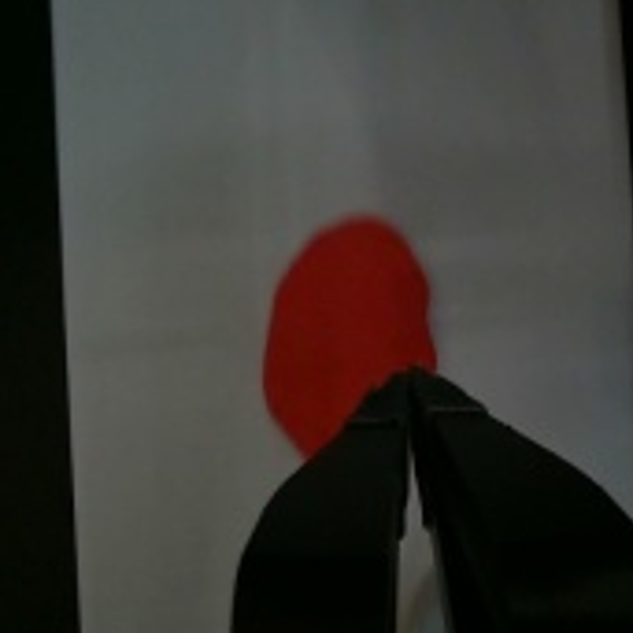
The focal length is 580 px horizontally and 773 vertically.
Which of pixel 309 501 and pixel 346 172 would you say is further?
pixel 346 172

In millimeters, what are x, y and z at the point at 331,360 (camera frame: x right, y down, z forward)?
(7, 15, 259)

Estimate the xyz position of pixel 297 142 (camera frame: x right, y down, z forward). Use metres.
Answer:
(-0.008, -0.057, 0.258)

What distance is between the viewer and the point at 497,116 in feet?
0.795

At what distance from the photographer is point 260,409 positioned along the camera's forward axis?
26.5 centimetres

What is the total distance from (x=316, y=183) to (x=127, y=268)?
9.2 centimetres

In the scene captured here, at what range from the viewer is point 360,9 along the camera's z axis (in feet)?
0.825

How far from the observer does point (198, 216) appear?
26.8 cm

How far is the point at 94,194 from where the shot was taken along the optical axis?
0.277m

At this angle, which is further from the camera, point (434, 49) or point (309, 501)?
point (434, 49)

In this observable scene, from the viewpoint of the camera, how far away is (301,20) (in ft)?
0.841

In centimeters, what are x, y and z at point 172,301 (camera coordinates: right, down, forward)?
(-6.5, -0.5, 27.1)

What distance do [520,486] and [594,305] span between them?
0.179m

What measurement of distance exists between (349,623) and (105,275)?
0.235 meters

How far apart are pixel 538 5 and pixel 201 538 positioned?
23.2 centimetres

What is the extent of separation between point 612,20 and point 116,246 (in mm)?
230

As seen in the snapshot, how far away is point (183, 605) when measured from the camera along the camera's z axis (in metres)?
0.276

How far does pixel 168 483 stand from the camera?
27.5 cm

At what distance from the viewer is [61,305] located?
0.927ft

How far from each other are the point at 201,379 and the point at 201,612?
82mm

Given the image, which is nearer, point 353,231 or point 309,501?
point 309,501
